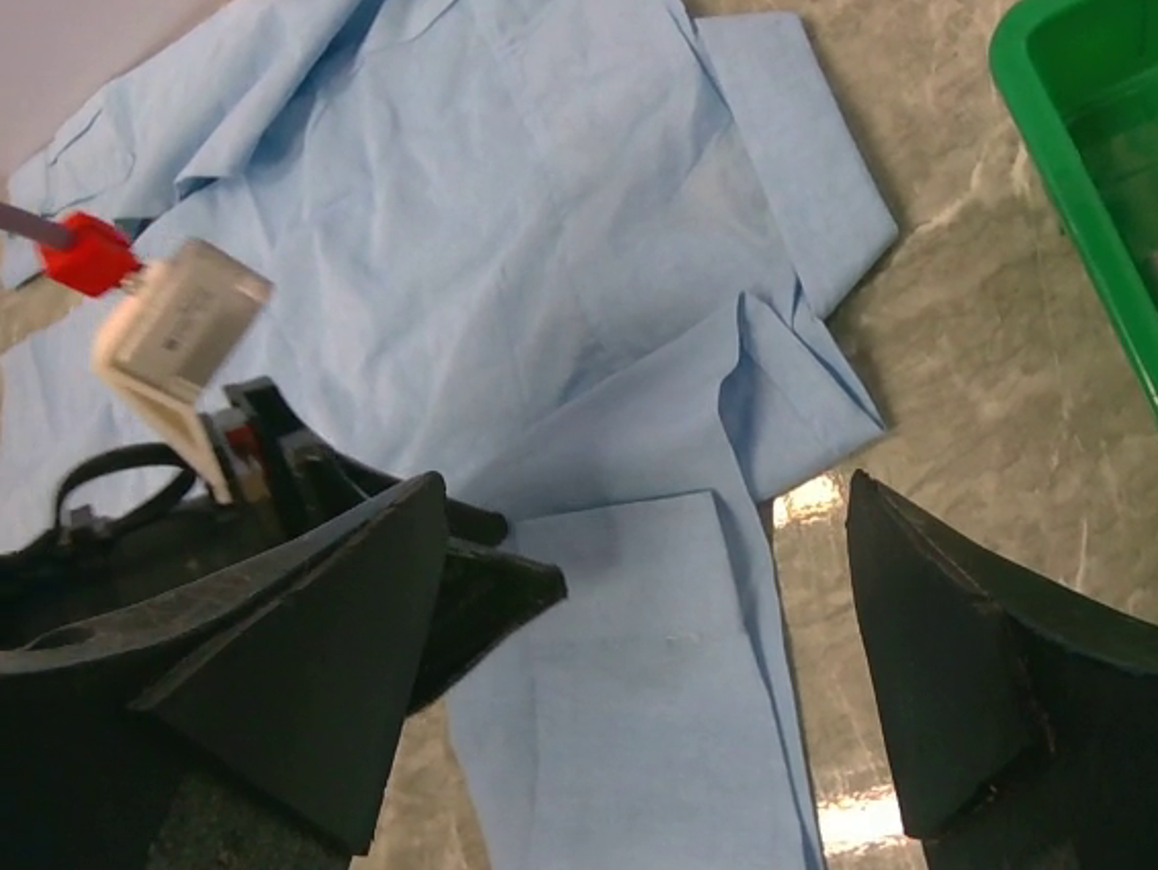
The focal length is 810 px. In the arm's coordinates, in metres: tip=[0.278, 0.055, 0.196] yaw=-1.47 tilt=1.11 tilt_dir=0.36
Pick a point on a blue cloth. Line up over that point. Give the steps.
Blue cloth: at (557, 218)
Spot straight below the gripper: (887, 517)
Offset right in the image ~ -0.156 m
Offset up in the image ~ 0.149 m
Image right, in the arm's axes = (cos(yaw), sin(yaw)) = (cos(-1.47), sin(-1.47)) = (0.101, -0.995)
Image up, in the arm's axes = (-sin(yaw), cos(yaw)) = (0.995, 0.101)
Move = offset right * image right + offset up * image up = -0.156 * (0.101, -0.995) + 0.149 * (0.995, 0.101) = (0.132, 0.170) m
Goal = tip + move = (0.278, 0.055) + (0.132, 0.170) = (0.410, 0.225) m
Length of the move = sqrt(0.132**2 + 0.170**2) = 0.215 m
Lined up already (within 0.02 m)? 0.215 >= 0.02, so no
